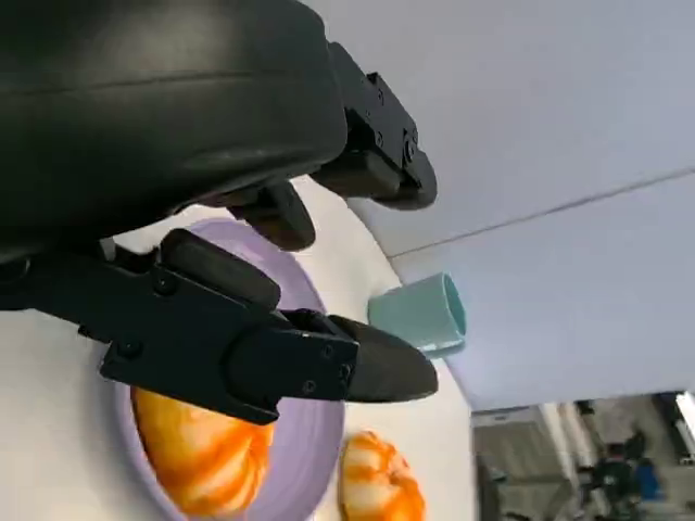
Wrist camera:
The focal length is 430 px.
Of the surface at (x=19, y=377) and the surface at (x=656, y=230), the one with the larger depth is the surface at (x=656, y=230).
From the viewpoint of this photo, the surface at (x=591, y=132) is 17.6 inches away.
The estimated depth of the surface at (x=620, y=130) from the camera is 17.3 inches.
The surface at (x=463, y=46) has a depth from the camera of 16.6 inches.
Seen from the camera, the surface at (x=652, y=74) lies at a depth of 15.8 inches.
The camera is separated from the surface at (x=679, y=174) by 17.7 inches.
